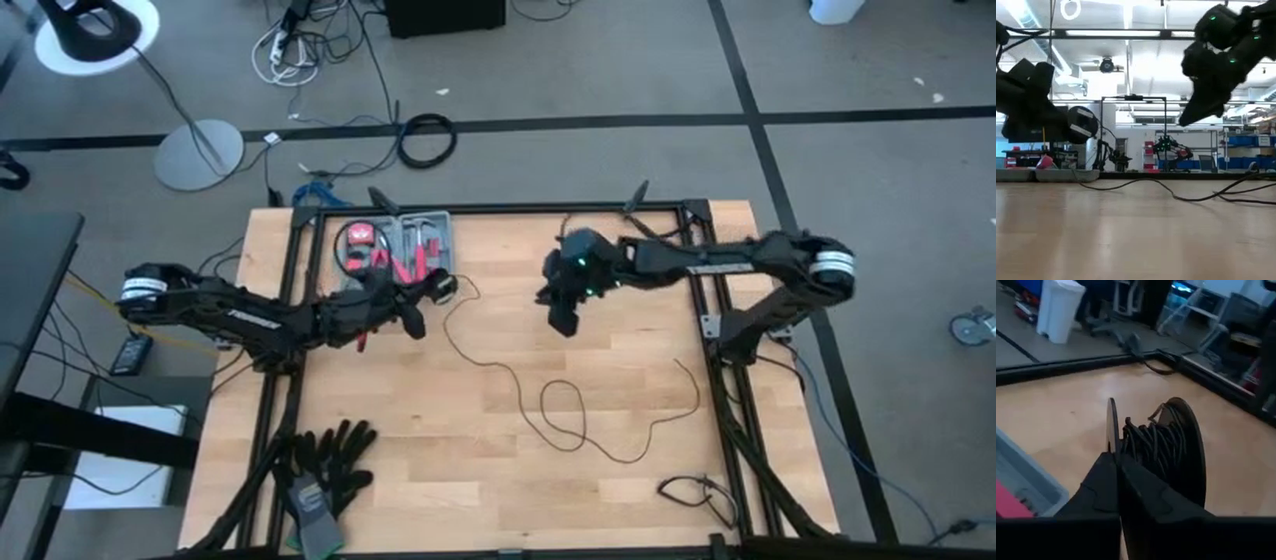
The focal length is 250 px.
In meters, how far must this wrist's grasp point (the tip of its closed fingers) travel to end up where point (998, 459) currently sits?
0.161

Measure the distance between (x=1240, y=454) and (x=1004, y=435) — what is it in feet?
1.200

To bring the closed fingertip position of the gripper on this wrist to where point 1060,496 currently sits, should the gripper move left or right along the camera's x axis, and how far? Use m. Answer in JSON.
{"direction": "left", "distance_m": 0.054}

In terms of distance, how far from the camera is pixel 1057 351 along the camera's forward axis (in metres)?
2.593

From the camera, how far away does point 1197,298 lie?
15.944 feet

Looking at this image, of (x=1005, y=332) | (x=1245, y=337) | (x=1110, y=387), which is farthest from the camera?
(x=1005, y=332)

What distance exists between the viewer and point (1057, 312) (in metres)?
2.583

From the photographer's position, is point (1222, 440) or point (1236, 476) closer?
point (1236, 476)

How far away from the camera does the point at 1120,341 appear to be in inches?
139.33

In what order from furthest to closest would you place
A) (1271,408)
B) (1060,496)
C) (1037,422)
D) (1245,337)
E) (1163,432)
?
(1245,337) → (1037,422) → (1271,408) → (1060,496) → (1163,432)

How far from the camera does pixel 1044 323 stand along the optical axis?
2739 millimetres

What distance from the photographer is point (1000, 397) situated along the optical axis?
30.3 cm

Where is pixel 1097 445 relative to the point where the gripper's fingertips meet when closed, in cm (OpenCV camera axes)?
(-4.0, 1.1, 19.8)

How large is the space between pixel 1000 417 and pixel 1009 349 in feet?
7.446

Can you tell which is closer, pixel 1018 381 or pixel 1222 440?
pixel 1018 381

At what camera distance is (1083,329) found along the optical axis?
3.509 m

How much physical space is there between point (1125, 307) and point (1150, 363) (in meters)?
2.740

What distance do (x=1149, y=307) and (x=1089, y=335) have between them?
167.8 centimetres

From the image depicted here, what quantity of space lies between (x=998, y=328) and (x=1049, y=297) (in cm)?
63.6

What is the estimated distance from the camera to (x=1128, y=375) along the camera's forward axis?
0.535m

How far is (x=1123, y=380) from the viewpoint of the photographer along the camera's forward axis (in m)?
0.502

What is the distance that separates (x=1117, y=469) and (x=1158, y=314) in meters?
5.042

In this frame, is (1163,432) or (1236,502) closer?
(1163,432)

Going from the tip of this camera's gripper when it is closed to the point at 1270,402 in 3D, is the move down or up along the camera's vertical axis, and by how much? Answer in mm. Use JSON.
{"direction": "up", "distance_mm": 38}

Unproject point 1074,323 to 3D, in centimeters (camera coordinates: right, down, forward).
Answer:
(-82.7, -131.1, 332.3)

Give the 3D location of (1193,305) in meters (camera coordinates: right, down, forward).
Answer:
(1.046, -2.150, 4.939)

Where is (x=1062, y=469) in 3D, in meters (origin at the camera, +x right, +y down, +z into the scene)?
(-0.076, 0.052, 0.251)
